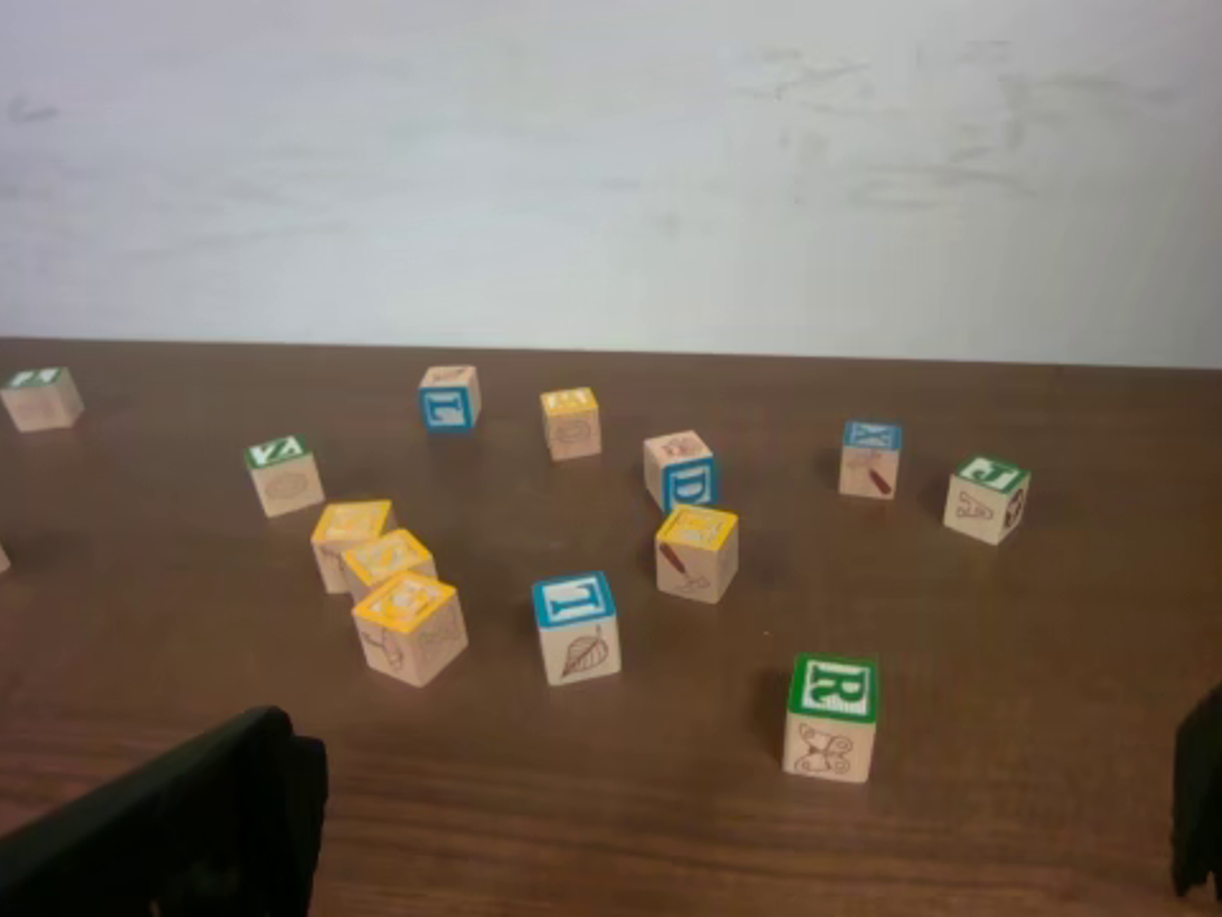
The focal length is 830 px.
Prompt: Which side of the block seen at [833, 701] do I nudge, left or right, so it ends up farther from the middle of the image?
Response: left

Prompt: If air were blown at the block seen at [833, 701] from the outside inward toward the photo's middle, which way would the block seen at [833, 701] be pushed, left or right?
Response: left

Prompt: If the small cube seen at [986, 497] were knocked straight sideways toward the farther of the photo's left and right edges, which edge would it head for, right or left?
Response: left

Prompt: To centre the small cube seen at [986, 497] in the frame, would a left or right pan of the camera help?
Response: right

